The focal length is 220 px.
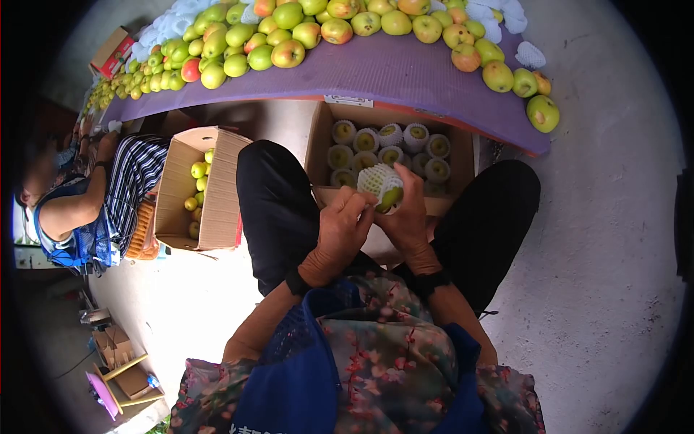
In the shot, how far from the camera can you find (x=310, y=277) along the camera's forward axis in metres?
0.304

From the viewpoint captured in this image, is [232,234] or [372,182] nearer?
[372,182]

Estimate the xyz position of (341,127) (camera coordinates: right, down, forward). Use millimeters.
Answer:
(-40, -311, 665)

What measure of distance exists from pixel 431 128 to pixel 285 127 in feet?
1.842

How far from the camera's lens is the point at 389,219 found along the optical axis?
339 millimetres

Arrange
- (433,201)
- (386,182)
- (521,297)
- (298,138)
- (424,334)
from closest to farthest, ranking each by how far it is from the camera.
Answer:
1. (424,334)
2. (386,182)
3. (521,297)
4. (433,201)
5. (298,138)

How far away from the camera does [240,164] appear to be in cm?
38.8

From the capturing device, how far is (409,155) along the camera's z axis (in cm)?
71.6

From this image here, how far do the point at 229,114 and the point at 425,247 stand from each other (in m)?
1.015

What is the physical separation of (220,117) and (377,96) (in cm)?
89.5

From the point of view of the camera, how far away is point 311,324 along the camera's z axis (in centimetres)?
19.2

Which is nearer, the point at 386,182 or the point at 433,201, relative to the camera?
the point at 386,182

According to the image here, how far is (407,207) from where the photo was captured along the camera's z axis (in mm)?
321

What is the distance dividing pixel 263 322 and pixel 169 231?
0.746 m

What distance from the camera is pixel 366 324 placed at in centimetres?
20.8

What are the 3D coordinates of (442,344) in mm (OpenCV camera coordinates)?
(97, 131, 203)

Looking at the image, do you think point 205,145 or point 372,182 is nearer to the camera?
point 372,182

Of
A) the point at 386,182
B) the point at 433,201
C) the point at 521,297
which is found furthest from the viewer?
the point at 433,201

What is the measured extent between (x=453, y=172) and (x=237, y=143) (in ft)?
2.295

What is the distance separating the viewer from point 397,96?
1.079 feet

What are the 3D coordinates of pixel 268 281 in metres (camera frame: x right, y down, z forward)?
(-0.154, 0.103, 0.374)

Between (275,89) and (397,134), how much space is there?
1.332 feet

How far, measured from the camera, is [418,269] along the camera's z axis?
0.331 meters
